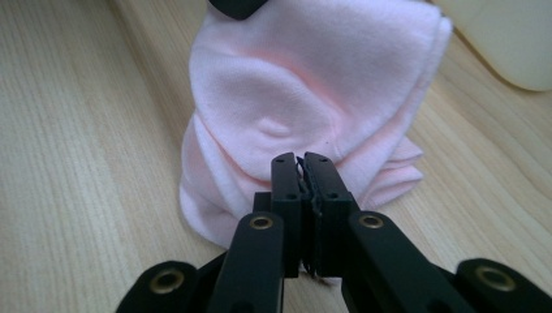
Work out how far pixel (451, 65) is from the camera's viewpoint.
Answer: Approximately 16.7 cm.
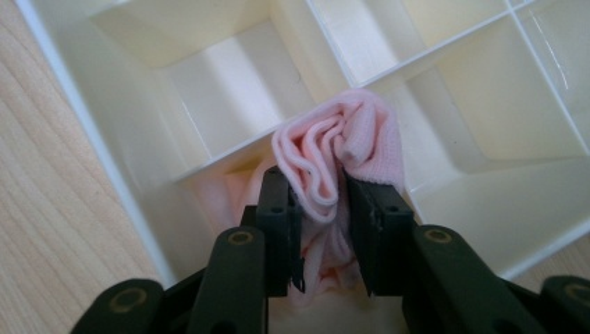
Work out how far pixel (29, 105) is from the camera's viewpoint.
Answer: Approximately 13.6 cm.
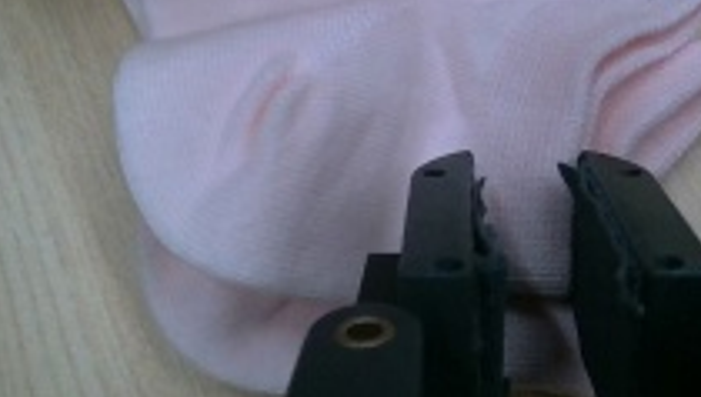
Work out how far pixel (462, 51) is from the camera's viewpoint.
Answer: Approximately 9.9 cm.
